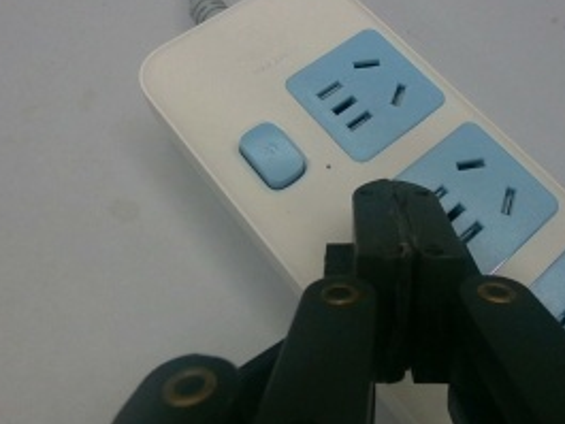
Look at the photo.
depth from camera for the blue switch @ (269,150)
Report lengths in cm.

about 12.1 cm

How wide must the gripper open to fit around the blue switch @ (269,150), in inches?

about 0.5 in

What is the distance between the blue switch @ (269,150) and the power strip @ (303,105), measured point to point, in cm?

about 1.7 cm

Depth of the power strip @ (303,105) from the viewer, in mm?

about 128 mm

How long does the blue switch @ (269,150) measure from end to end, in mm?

about 18 mm

